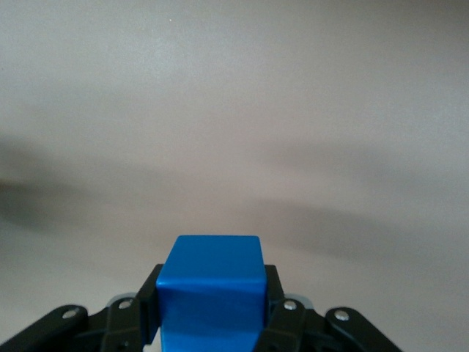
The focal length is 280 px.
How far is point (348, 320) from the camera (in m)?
0.102
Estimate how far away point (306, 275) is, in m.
0.377
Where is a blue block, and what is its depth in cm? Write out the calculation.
Pixel: (211, 290)
Endpoints: (157, 293), (266, 293)
Size in the image = 266 − 157 = 109 px
Physical size ≈ 4.9 cm
Depth = focal length × physical size ÷ size in the image = 280 × 4.9 ÷ 109 = 12.6 cm
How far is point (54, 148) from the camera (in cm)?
37.0
